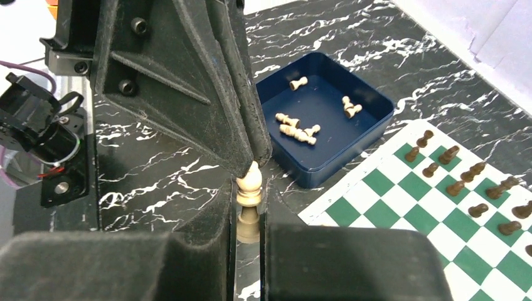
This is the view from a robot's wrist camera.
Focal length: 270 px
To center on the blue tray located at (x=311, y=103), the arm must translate right.
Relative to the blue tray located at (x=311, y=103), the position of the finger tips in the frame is lower.
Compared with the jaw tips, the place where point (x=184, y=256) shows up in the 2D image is lower.
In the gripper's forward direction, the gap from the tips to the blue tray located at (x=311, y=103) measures 30.1 centimeters.
